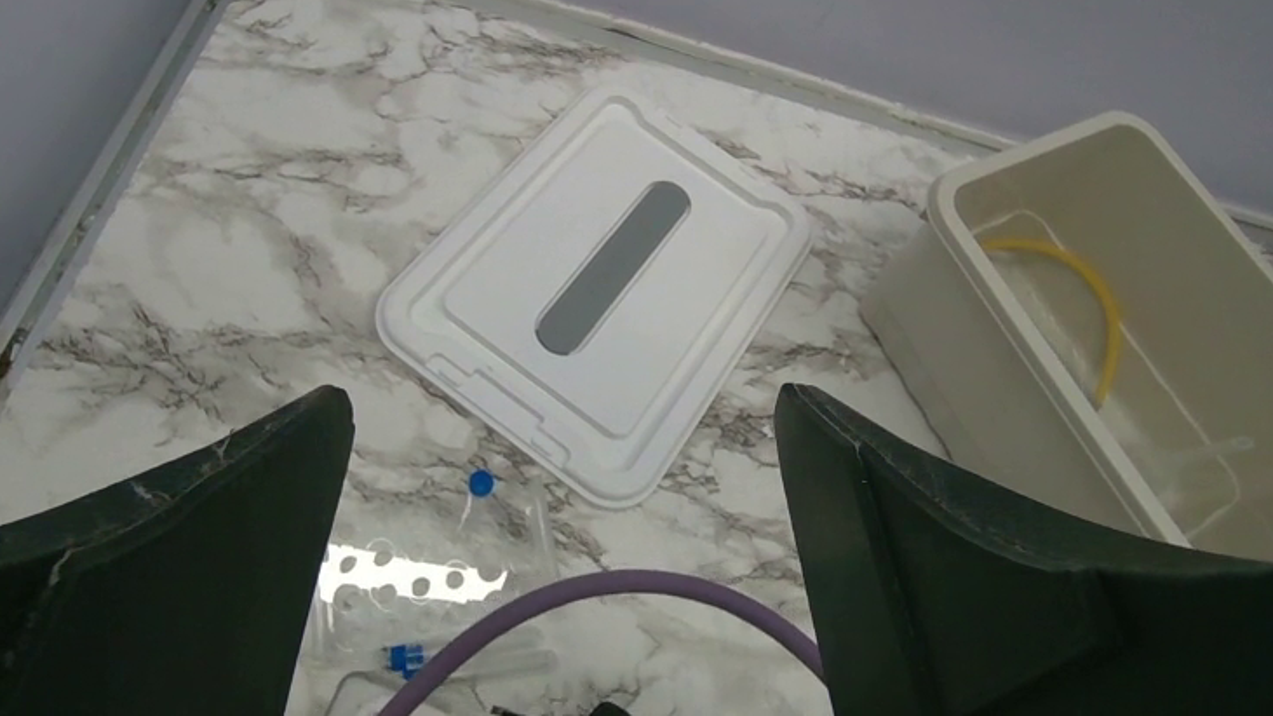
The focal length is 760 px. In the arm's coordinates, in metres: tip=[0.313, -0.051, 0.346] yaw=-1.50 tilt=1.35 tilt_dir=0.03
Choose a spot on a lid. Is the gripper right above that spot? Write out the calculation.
Lid: at (579, 307)
Going straight down, the gripper lands at: (467, 595)
Gap right in the image ≈ 0.060 m
Gap up in the image ≈ 0.184 m
Image right, in the arm's axes = (cos(yaw), sin(yaw)) = (cos(-1.50), sin(-1.50)) = (0.071, -0.997)
Image up, in the arm's axes = (-sin(yaw), cos(yaw)) = (0.997, 0.071)
Move = gap right × image right + gap up × image up = 0.060 × (0.071, -0.997) + 0.184 × (0.997, 0.071) = (0.188, -0.047) m
Goal = tip + move = (0.313, -0.051) + (0.188, -0.047) = (0.501, -0.098) m
Distance to move = √(0.188² + (-0.047)²) = 0.194 m
Lined up (within 0.02 m)? 0.194 ≥ 0.02, so no
